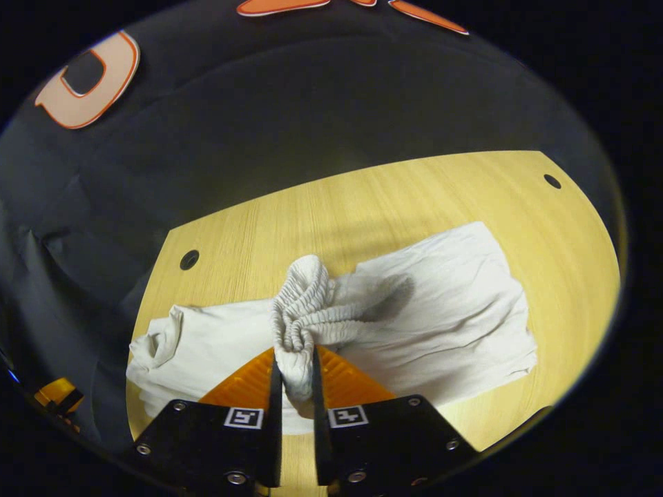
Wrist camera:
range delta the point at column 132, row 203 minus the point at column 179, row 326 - 6.4 cm
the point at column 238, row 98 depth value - 24.5 cm
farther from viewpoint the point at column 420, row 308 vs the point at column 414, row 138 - the point at column 414, row 138
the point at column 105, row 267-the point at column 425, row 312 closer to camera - the point at column 425, row 312
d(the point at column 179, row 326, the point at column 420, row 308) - 35.0 cm
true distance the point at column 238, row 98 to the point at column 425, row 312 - 40.8 cm
